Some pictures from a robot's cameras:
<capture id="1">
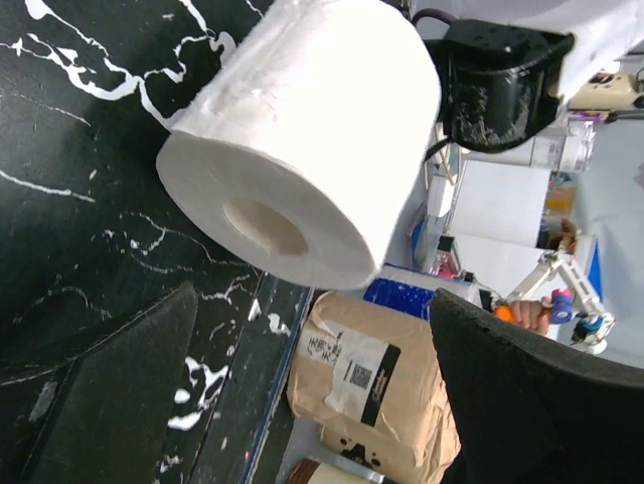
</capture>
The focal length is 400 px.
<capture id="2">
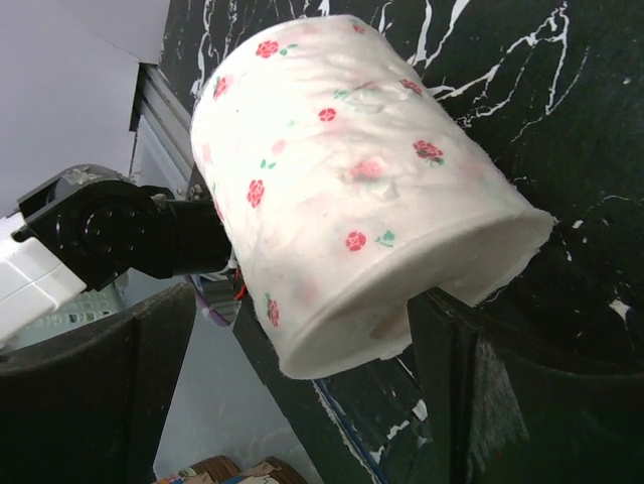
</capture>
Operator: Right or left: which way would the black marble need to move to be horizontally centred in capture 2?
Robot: Left.
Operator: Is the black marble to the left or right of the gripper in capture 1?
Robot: Left.
